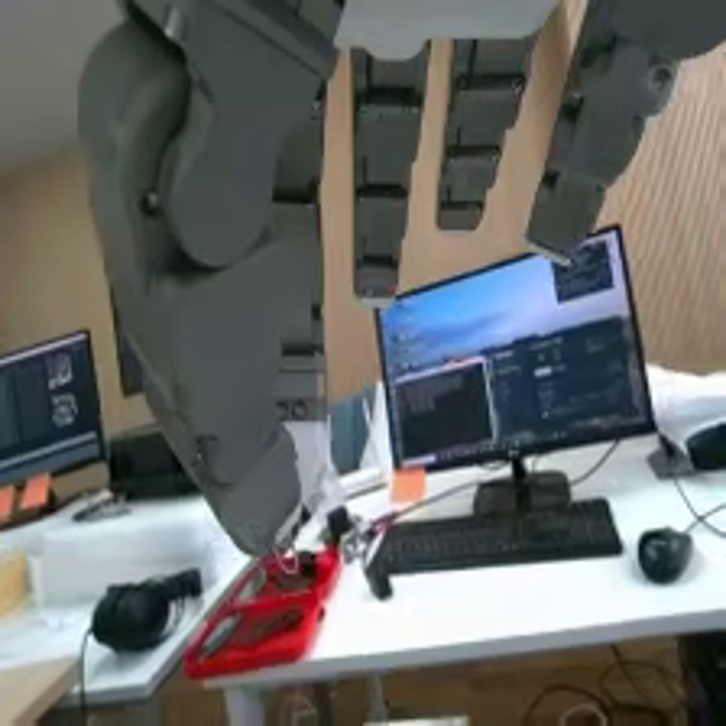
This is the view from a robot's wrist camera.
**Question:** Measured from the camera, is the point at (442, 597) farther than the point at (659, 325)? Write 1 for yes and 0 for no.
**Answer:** 0

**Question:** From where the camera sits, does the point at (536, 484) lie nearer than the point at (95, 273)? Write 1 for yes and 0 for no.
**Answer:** 1

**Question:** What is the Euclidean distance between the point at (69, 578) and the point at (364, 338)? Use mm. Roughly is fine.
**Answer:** 1911 mm

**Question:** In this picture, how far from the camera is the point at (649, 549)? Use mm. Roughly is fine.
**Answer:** 632 mm

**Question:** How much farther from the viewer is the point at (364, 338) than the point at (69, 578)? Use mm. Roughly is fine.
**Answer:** 1711 mm

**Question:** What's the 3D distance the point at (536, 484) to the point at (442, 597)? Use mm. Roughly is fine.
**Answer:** 370 mm

